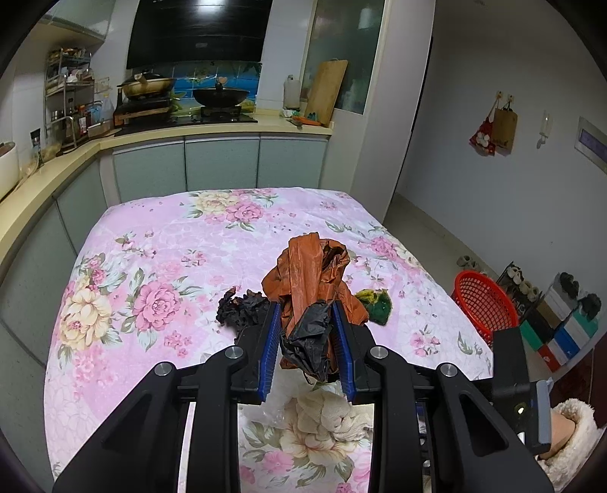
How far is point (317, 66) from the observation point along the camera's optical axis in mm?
1147

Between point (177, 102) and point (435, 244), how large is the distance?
2352mm

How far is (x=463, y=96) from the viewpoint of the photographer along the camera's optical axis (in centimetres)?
141.3

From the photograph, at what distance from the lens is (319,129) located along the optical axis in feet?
3.656

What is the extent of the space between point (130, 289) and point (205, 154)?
879mm

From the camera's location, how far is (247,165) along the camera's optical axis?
1.086 m

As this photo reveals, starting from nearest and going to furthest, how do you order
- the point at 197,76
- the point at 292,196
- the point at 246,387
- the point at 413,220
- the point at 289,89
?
1. the point at 246,387
2. the point at 292,196
3. the point at 197,76
4. the point at 289,89
5. the point at 413,220

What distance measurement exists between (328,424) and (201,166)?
111.0cm

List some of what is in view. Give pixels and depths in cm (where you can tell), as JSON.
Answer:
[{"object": "red mesh basket", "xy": [484, 303]}, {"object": "black bag", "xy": [307, 341], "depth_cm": 9.9}, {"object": "crumpled orange plastic bag", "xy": [307, 265], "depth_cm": 12.6}, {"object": "pink floral cloth", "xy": [170, 235], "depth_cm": 37.8}]

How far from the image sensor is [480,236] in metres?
1.682

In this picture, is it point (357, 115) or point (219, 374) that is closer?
point (219, 374)

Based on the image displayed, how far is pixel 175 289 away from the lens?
0.960 ft

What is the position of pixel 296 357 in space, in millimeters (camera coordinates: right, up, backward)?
(-3, -48, -99)

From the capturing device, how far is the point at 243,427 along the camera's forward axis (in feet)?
0.573

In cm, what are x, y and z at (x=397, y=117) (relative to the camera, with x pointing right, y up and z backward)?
(45.3, 65.2, -93.1)

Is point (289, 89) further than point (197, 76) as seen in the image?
Yes

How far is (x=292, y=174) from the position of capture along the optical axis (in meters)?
1.230

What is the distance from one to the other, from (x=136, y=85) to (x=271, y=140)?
0.790 meters
